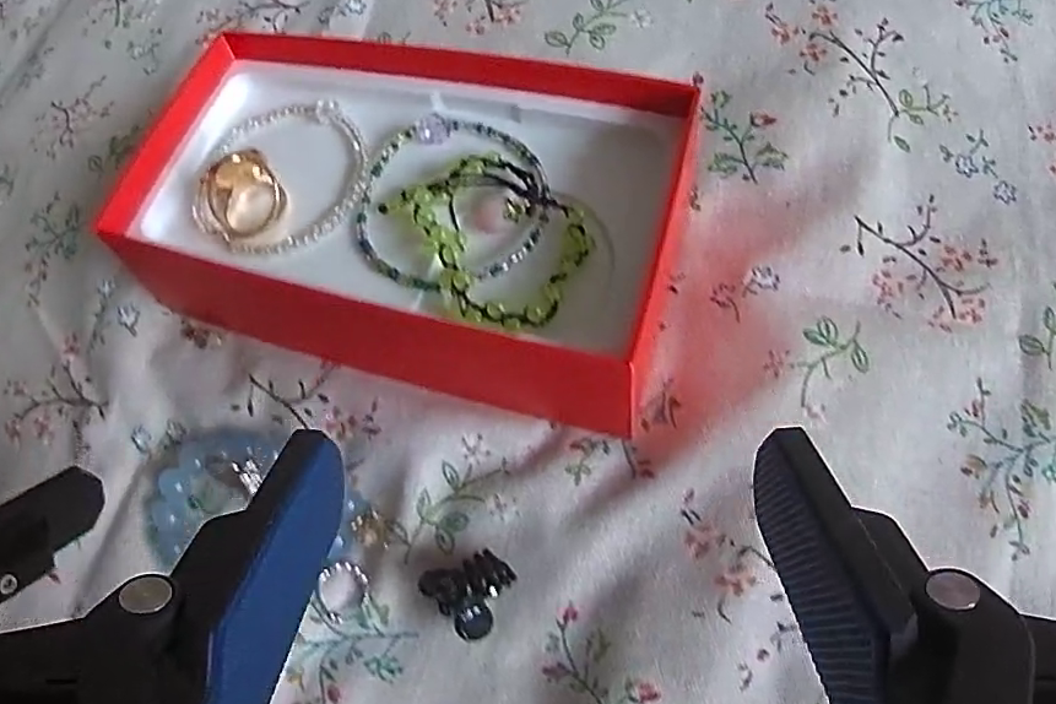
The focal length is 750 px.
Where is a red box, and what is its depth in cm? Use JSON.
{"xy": [382, 335], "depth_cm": 20.6}
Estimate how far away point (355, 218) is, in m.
0.23
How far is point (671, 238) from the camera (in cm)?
19.8
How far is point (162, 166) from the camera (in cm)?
23.9
